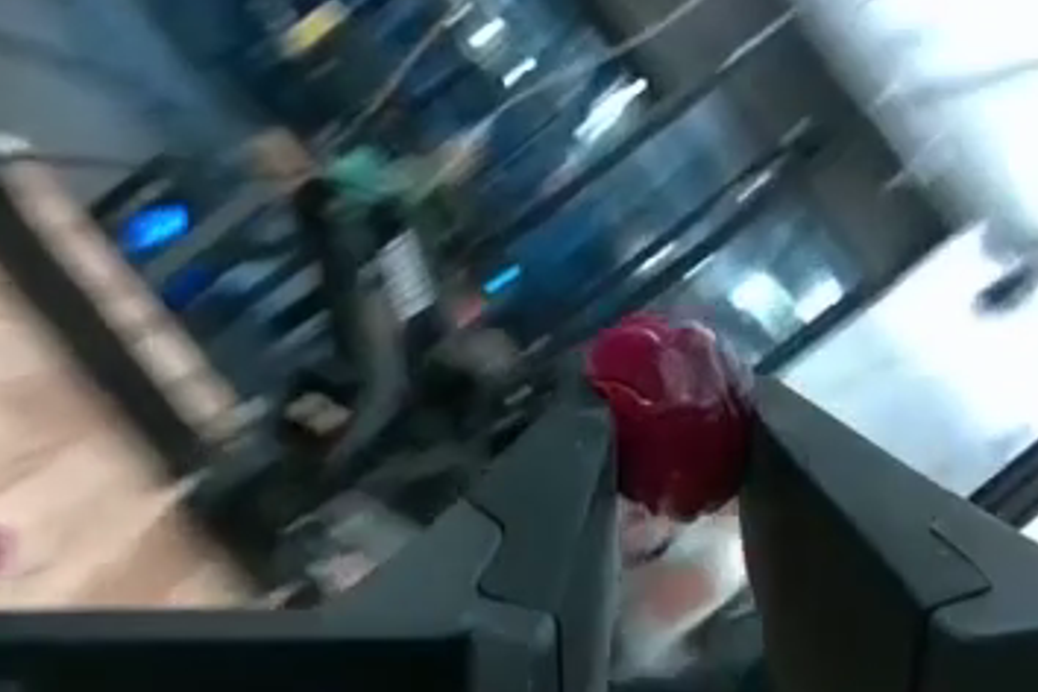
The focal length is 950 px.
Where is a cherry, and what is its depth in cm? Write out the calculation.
Pixel: (670, 379)
Edges: (650, 317), (706, 512)
Span in the image = √((706 − 650)² + (512 − 317)²) = 203 px
True span ≈ 2.1 cm
Depth = focal length × true span ÷ span in the image = 950 × 2.1 ÷ 203 = 9.8 cm
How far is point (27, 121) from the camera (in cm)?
306.3
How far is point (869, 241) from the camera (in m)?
4.08
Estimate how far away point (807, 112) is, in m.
4.01
